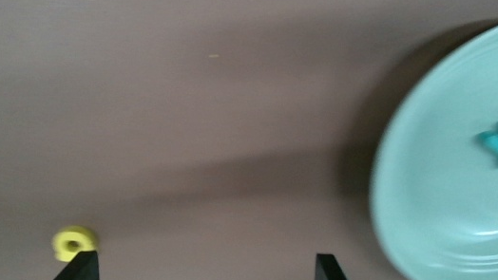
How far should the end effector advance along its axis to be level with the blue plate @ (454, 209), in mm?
87 mm
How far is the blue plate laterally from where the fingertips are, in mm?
Right 164 mm
